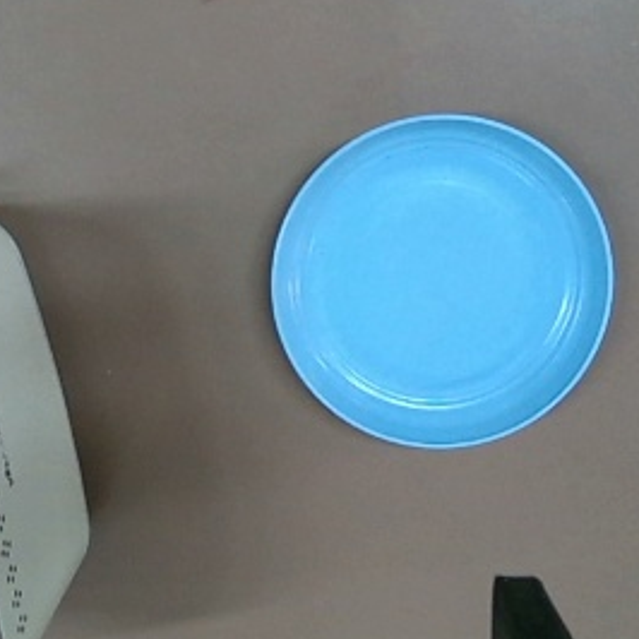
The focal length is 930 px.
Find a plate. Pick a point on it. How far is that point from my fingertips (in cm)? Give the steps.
Where the fingertips would meet: at (223, 597), depth ~ 16.4 cm
Plate: at (443, 253), depth ~ 55.3 cm
Ahead = object depth - fingertip depth = 55.3 - 16.4 = 38.9 cm
Right of the fingertips ~ 10.6 cm
Down from the fingertips ~ -5.8 cm
Straight-line distance = sqrt(ahead**2 + right**2 + down**2) = sqrt(38.9**2 + 10.6**2 + (-5.8)**2) = 40.7 cm
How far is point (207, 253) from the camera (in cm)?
56.8
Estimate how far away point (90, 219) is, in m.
0.567
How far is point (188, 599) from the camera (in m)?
0.602
